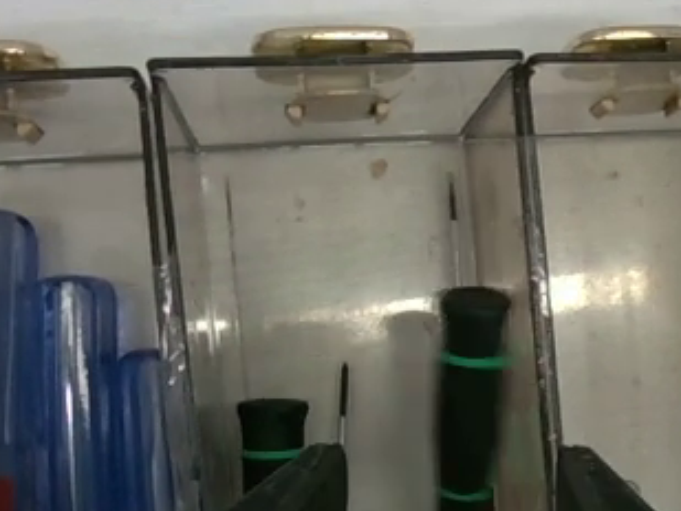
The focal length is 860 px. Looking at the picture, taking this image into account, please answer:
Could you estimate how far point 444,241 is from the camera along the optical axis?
0.243 metres

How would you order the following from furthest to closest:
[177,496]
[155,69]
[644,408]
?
[644,408] → [177,496] → [155,69]

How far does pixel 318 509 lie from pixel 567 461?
38 mm

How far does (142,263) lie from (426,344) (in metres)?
0.078

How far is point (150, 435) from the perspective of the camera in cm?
21.6

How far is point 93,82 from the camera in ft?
0.645

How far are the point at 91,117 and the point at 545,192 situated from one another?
120 mm

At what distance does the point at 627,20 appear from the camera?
0.255 metres

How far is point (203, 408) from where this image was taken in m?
0.213

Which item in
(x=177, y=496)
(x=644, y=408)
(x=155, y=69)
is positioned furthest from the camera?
(x=644, y=408)

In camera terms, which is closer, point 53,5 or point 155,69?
point 155,69

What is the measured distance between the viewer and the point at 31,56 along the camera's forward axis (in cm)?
20.0

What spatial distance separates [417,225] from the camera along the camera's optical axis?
0.243m

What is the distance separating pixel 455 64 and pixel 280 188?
6.6 centimetres

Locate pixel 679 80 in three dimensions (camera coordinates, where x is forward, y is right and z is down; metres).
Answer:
(0.214, 0.086, -0.045)

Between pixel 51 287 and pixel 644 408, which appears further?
pixel 644 408

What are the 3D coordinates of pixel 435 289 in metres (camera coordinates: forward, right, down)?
(0.241, 0.027, 0.010)

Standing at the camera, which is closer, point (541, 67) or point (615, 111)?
point (541, 67)

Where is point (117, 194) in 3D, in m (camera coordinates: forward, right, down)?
(0.238, -0.056, -0.015)

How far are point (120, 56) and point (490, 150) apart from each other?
0.330 feet

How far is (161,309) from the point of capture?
184 millimetres

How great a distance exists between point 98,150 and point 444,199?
90 millimetres

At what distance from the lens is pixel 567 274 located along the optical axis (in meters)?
0.244
